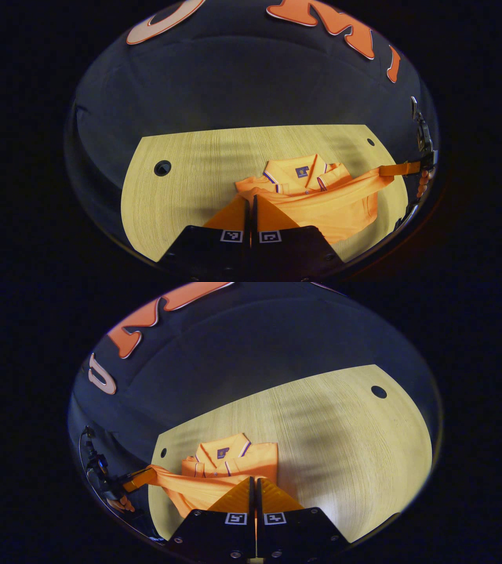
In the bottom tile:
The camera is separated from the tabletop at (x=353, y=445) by 17.8 centimeters.
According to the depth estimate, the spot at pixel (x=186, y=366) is 25.3 centimeters from the camera.
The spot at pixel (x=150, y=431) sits 51.4 centimeters from the camera.
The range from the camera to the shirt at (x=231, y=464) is 25.9 centimeters.
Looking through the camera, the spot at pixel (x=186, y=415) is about 45.5 centimeters away.
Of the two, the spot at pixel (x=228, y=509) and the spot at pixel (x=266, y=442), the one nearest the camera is the spot at pixel (x=228, y=509).
